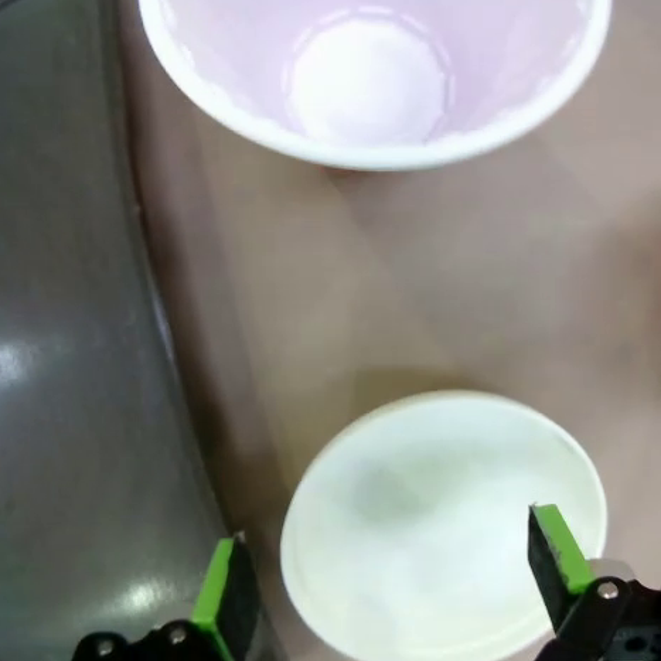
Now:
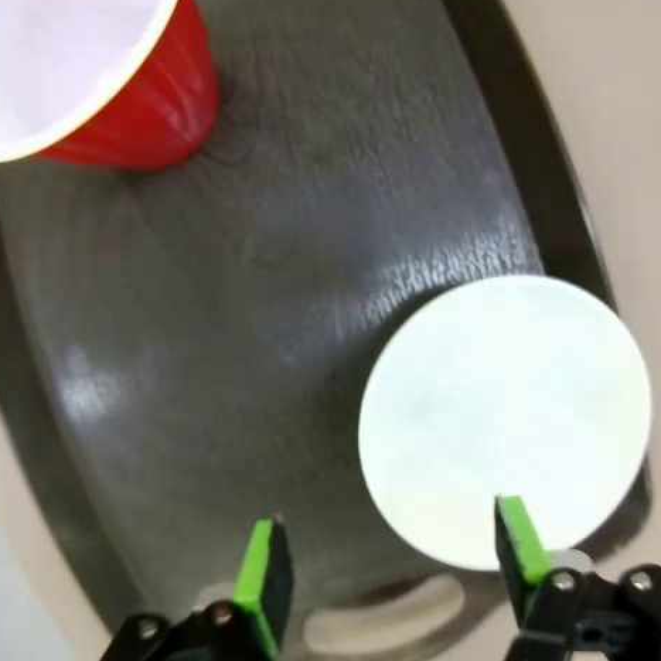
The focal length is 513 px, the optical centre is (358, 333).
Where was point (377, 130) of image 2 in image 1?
[12, 270]
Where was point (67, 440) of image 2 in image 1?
out of view
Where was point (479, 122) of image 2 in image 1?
[122, 258]
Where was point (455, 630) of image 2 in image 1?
out of view
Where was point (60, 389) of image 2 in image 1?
out of view
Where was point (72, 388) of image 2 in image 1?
out of view
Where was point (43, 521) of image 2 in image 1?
out of view
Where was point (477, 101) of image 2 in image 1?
[124, 229]
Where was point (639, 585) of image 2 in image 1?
on the gripper
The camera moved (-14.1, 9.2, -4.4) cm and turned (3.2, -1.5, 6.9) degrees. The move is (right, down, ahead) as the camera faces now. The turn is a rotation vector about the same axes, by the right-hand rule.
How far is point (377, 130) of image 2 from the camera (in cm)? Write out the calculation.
In image 1: (12, 270)
Lens distortion: too large to triangulate
Depth: about 21.7 cm
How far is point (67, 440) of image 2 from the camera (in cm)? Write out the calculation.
In image 1: out of view, so can't triangulate
Depth: about 21.7 cm
